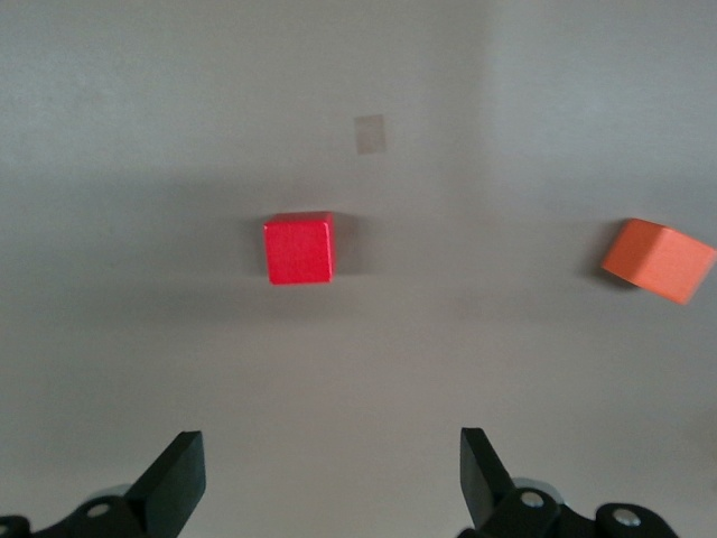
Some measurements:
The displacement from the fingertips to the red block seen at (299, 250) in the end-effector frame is four centimetres to the left, seven centimetres up and seventeen centimetres forward.
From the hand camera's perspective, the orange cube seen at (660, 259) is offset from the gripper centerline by six centimetres up.
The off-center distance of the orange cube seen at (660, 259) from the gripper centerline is twenty-four centimetres to the right.
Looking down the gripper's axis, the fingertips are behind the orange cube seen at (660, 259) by eighteen centimetres.
